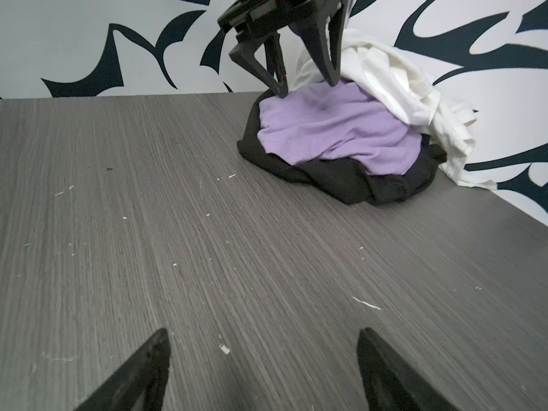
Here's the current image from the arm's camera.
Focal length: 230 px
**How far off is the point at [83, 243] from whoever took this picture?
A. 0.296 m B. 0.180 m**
B

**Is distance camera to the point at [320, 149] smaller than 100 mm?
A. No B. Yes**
A

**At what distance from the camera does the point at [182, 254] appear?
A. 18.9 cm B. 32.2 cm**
A

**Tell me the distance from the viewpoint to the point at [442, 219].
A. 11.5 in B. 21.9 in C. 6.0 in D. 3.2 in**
A

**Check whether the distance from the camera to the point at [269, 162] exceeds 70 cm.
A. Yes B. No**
B

